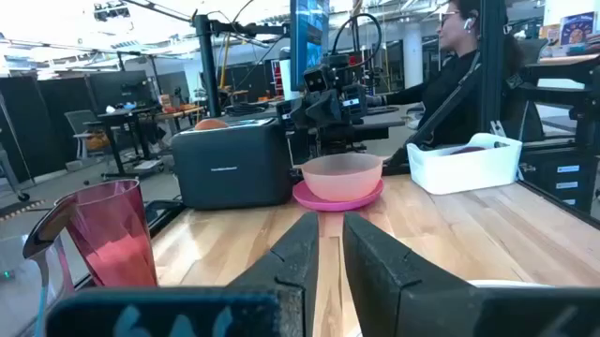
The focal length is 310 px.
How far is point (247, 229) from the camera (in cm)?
57.2
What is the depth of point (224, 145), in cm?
61.8
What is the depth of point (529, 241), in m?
0.42
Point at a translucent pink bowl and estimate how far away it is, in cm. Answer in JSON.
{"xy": [342, 176], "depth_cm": 57.9}
